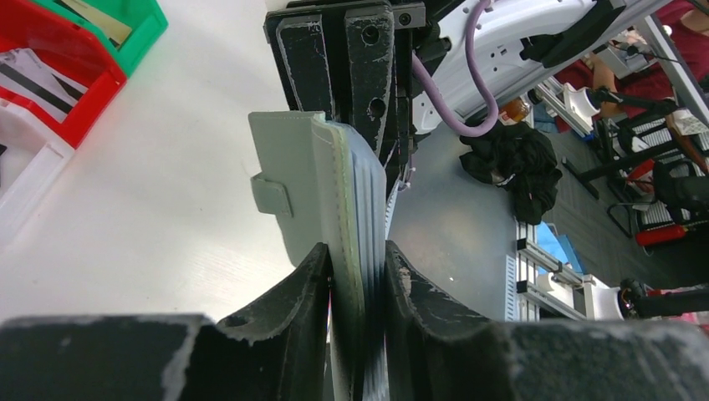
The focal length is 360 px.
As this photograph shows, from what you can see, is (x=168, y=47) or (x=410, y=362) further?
(x=168, y=47)

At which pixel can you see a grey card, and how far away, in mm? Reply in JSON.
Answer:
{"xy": [33, 80], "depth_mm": 427}

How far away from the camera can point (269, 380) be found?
0.054 metres

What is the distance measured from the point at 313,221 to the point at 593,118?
172.7cm

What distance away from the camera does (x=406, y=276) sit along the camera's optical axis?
101 mm

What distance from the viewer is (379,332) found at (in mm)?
125

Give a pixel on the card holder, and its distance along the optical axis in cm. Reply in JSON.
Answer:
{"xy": [308, 191], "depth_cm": 15.2}

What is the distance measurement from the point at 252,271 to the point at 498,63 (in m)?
0.438

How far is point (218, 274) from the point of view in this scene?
47.7 cm

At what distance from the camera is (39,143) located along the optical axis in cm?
38.3

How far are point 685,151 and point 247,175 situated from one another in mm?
3435

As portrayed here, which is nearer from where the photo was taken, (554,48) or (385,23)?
(385,23)

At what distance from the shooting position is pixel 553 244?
2.172 meters

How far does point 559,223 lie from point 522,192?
219.4 centimetres

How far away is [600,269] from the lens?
290.9 centimetres

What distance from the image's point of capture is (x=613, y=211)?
3519mm

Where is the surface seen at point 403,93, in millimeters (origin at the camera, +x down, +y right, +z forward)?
(-62, 24, 205)

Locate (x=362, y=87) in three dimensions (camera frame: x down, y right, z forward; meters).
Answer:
(-0.055, 0.001, 0.174)

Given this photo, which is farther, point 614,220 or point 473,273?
point 614,220

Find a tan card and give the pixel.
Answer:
(99, 18)
